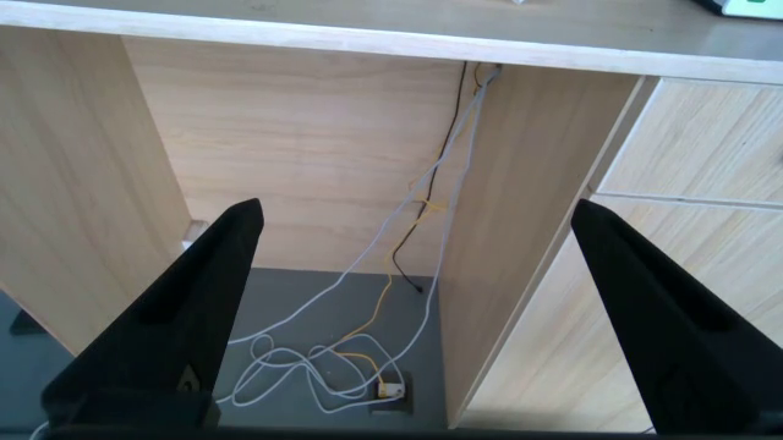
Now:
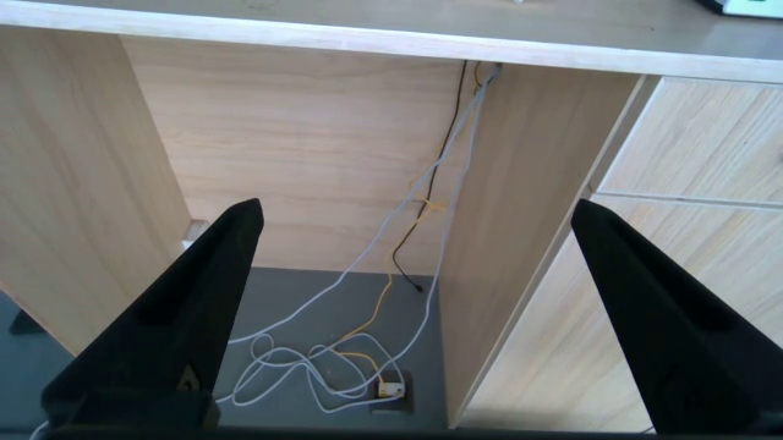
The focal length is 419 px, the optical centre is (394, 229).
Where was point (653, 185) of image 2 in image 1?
[653, 185]
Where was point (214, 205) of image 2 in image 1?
[214, 206]
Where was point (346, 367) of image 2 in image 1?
[346, 367]
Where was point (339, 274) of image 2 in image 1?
[339, 275]
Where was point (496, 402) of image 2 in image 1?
[495, 403]
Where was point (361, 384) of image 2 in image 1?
[361, 384]
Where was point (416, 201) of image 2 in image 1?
[416, 201]
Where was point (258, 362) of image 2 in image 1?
[258, 362]
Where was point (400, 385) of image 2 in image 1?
[400, 386]
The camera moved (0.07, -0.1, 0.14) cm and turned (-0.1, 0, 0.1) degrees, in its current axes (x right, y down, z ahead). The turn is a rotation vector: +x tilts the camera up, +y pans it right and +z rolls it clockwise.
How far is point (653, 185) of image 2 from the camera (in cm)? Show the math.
In image 1: (653, 185)
Lens distortion: small
Corrected for the turn = (653, 185) rotated by (0.1, 0, -0.1) degrees = (653, 184)
Disparity in y = 184 - 185 = -1 px, too small to triangulate
Depth ~ 41.9 cm
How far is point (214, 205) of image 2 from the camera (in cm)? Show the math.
In image 1: (214, 206)
Lens distortion: small
Corrected for the turn = (214, 206) rotated by (0.1, 0, -0.1) degrees = (214, 206)
Disparity in y = 206 - 205 = 1 px, too small to triangulate
Depth ~ 116.0 cm
